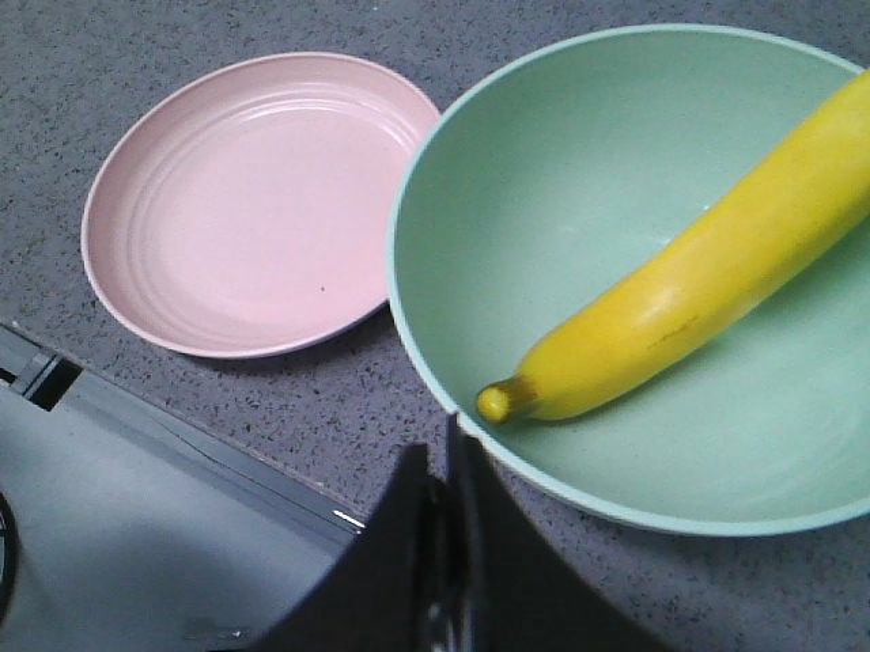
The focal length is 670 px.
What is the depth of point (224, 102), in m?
0.40
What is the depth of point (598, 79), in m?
0.28
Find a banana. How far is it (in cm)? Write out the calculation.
Position in the image: (693, 287)
Edges: (673, 239), (739, 318)
Apparent size = sqrt((739 - 673)^2 + (318 - 239)^2) = 103 px
True size: about 3.9 cm
Depth = focal length * true size / apparent size = 670 * 3.9 / 103 = 25.4 cm
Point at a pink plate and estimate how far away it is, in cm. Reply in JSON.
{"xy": [252, 198], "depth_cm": 37.7}
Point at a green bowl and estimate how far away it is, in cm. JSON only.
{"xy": [585, 204], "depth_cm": 31.3}
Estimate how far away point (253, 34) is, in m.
0.45
